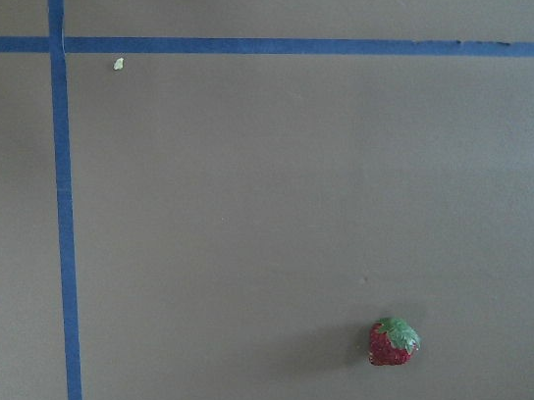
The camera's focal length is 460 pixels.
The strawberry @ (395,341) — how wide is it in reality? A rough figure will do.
3 centimeters
